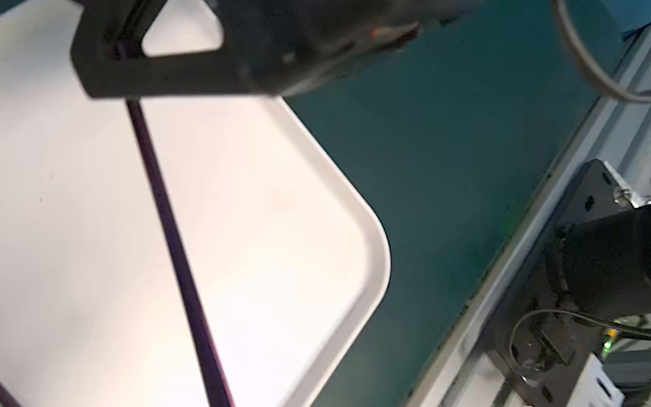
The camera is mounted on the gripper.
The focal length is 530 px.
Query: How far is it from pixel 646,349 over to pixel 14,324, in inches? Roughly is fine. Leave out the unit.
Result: 16
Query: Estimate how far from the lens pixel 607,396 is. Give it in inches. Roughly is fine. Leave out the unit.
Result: 15
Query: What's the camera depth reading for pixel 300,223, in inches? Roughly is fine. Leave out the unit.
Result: 11
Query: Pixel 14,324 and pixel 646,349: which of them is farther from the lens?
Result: pixel 646,349
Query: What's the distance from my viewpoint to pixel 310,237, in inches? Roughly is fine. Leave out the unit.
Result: 11
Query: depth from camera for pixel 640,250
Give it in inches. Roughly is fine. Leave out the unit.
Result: 13
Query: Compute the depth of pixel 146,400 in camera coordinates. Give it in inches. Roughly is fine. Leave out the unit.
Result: 9
